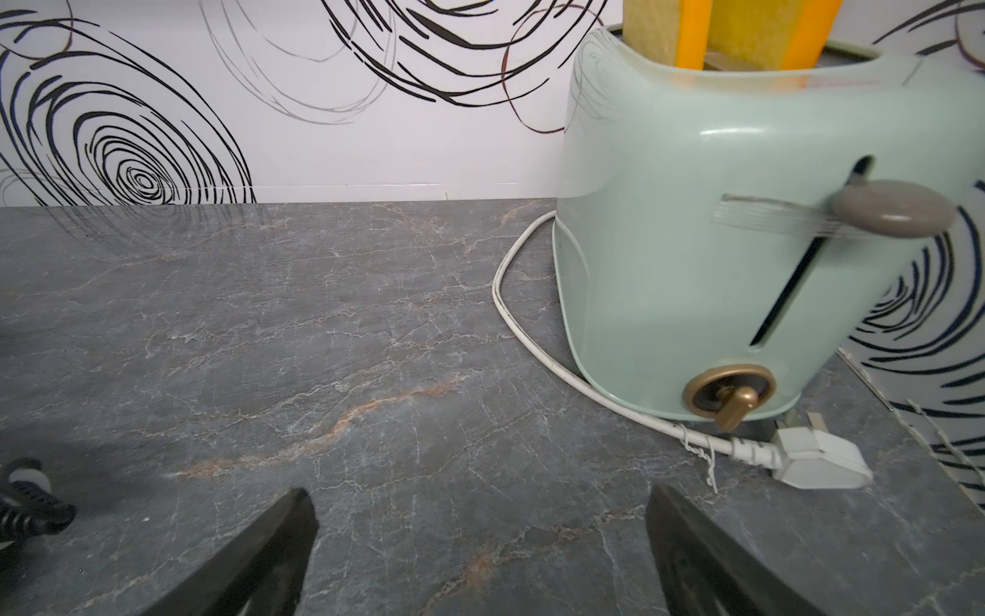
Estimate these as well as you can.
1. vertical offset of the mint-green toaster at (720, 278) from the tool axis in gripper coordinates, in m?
up 0.036
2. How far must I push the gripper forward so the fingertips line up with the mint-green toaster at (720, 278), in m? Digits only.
0.064
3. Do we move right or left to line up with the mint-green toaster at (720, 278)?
right
